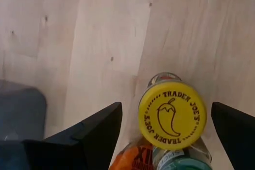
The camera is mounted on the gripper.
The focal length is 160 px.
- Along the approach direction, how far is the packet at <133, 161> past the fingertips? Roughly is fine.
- Close to 3 cm.
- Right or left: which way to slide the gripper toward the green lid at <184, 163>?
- I'm going with right.
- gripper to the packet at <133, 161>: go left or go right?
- The answer is left.
